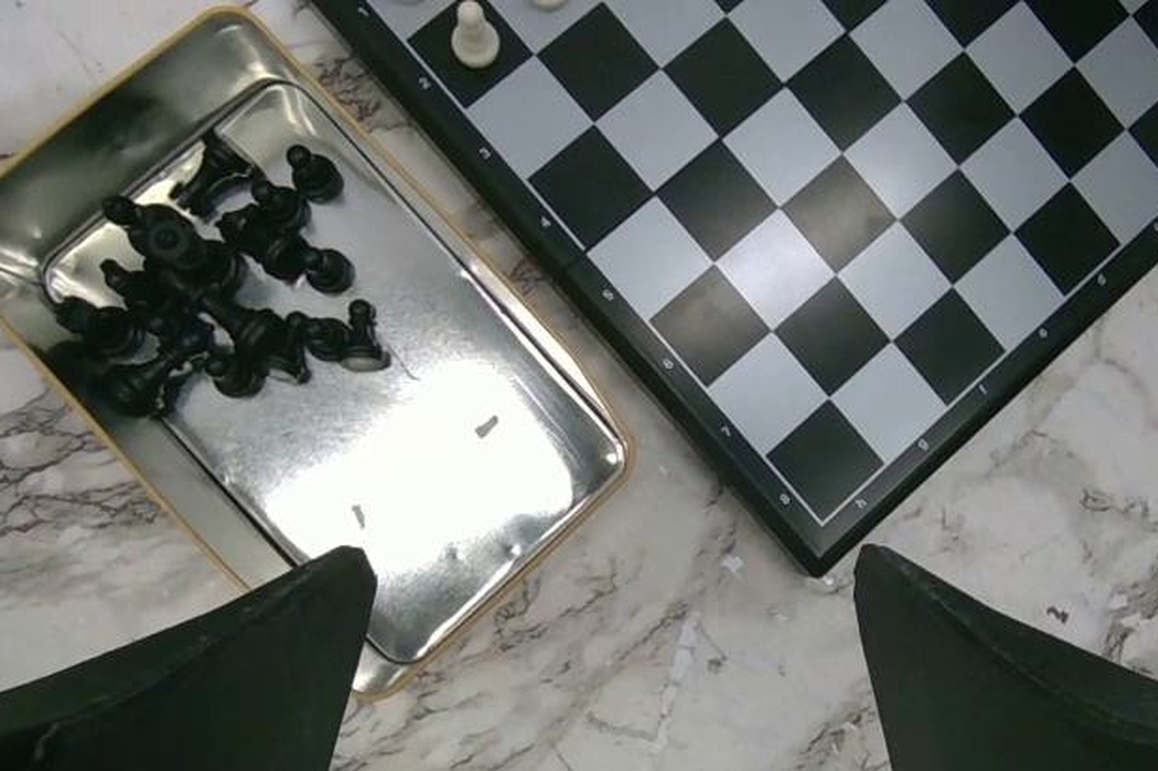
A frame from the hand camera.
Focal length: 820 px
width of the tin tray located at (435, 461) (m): 0.131
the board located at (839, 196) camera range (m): 0.295
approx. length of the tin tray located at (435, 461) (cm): 19.8
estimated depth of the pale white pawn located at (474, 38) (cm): 27.7
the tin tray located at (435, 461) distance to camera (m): 0.291
